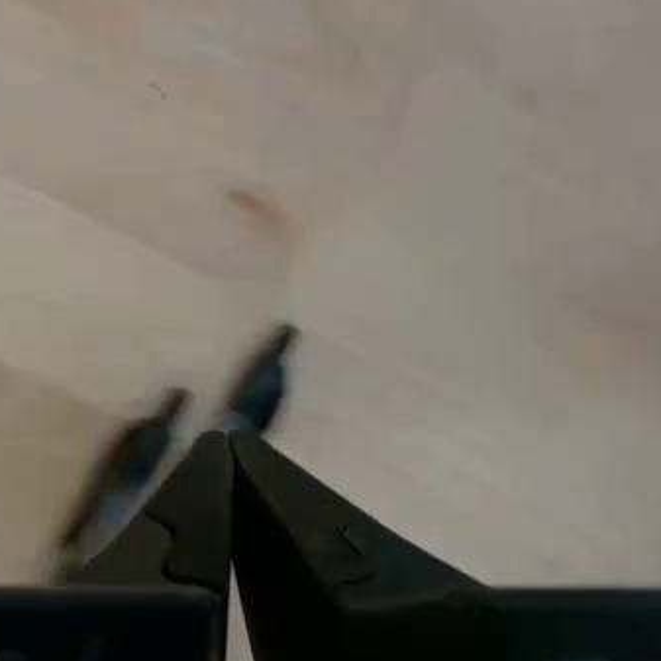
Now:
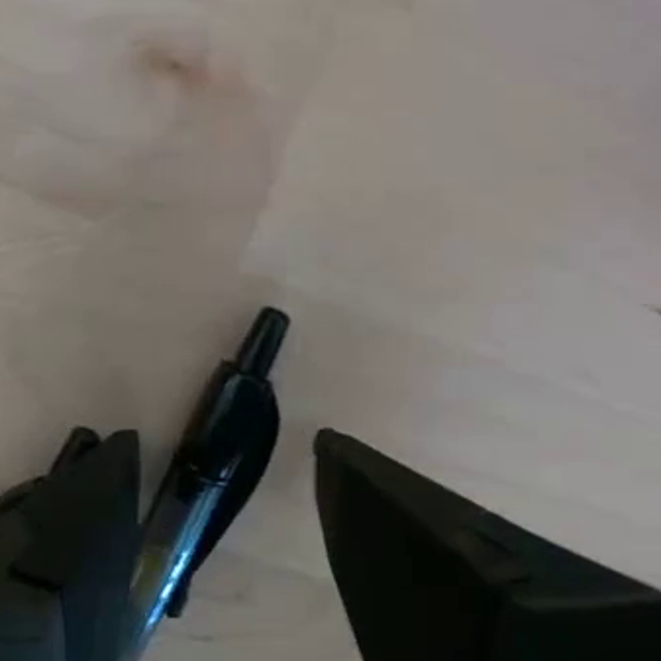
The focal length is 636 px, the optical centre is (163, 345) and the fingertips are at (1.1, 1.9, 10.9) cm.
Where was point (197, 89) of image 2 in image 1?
[258, 218]
